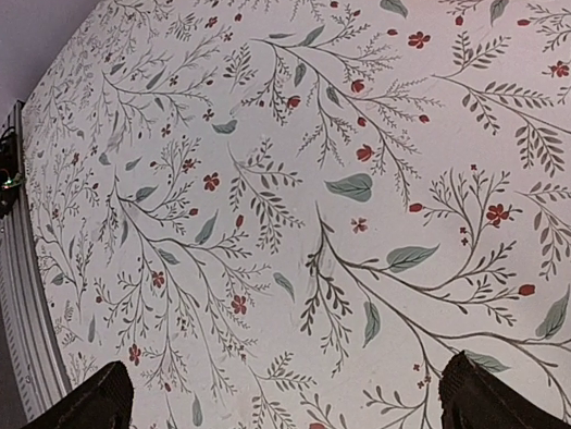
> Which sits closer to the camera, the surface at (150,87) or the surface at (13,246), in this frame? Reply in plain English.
That's the surface at (150,87).
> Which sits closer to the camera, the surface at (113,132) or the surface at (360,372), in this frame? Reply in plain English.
That's the surface at (360,372).
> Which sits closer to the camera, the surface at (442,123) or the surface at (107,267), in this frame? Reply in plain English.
That's the surface at (442,123).
